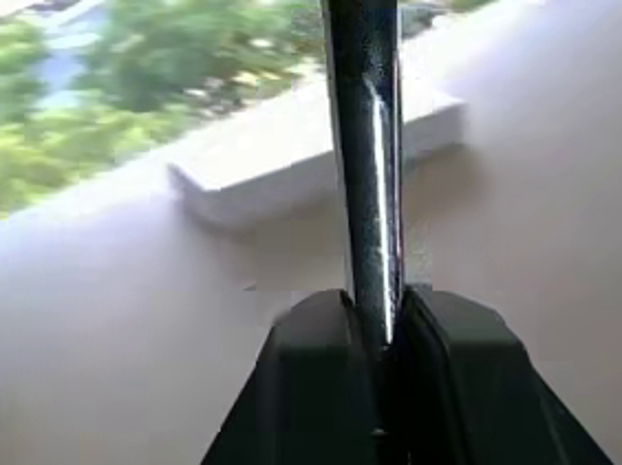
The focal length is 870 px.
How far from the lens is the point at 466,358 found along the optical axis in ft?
0.246

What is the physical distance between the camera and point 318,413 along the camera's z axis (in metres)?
0.070

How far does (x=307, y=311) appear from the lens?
0.291 feet

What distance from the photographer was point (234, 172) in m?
0.536

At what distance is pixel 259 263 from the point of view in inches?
18.18

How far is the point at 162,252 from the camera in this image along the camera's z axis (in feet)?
1.618

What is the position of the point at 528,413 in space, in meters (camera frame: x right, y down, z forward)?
(0.017, 0.015, 0.070)

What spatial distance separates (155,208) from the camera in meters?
0.549

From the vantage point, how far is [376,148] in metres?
0.097

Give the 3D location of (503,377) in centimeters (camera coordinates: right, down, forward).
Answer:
(1.6, 1.2, 7.3)

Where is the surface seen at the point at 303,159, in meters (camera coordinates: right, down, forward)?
(-0.005, -0.044, 0.534)

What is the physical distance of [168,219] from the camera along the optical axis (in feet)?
1.738
